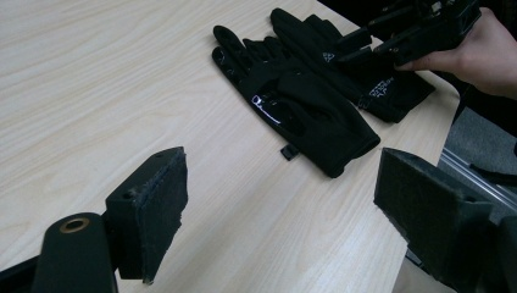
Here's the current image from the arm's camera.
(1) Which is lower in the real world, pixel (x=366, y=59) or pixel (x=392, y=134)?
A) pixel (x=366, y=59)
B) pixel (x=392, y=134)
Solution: B) pixel (x=392, y=134)
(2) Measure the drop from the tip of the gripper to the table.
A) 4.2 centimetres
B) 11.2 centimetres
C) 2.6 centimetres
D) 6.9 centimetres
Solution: B) 11.2 centimetres
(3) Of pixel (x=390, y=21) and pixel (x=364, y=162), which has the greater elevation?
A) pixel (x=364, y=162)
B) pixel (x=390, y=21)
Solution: B) pixel (x=390, y=21)
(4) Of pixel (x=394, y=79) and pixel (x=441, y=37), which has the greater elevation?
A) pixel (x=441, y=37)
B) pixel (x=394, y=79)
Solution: A) pixel (x=441, y=37)
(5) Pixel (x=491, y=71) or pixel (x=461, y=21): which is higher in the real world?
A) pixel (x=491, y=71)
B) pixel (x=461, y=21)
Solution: B) pixel (x=461, y=21)
